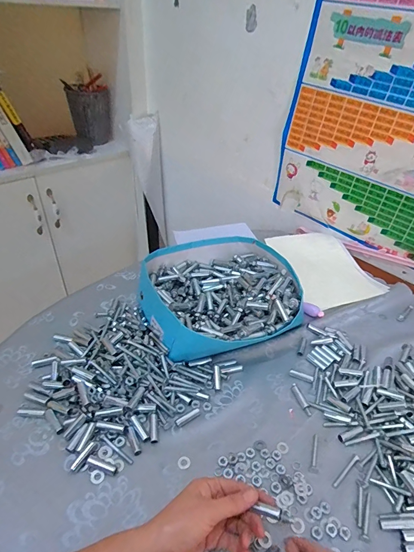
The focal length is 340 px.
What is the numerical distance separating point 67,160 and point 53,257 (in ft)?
1.147

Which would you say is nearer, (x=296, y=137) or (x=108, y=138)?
(x=296, y=137)

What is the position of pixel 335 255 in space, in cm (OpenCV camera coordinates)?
(32.3, -4.9, 84.8)

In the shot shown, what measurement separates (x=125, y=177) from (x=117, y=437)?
1.054 meters

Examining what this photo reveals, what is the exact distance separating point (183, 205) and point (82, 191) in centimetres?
36.2

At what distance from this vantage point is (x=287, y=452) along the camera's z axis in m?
0.452

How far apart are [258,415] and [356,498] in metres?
0.160

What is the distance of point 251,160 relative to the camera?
108.8 centimetres

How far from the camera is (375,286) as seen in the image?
30.38 inches

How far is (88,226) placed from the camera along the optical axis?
130.6cm

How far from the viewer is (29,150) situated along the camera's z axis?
111.5cm

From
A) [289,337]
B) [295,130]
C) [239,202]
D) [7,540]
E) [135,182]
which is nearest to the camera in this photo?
[7,540]

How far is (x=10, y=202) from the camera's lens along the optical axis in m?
1.078

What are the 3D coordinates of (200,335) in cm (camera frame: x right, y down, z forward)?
(-1.0, 9.7, 54.4)

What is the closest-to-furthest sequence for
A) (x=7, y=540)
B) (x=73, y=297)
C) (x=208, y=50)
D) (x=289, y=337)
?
(x=7, y=540) → (x=289, y=337) → (x=73, y=297) → (x=208, y=50)

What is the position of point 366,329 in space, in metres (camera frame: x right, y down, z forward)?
(0.313, 0.106, 0.652)

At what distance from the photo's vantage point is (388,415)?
489 millimetres

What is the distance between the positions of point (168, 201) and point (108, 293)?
2.392 ft

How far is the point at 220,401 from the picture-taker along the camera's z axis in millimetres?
514

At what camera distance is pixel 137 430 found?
0.465 m

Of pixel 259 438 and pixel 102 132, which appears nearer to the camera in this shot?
pixel 259 438

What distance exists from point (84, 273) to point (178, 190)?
50.2 centimetres

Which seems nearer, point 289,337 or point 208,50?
point 289,337
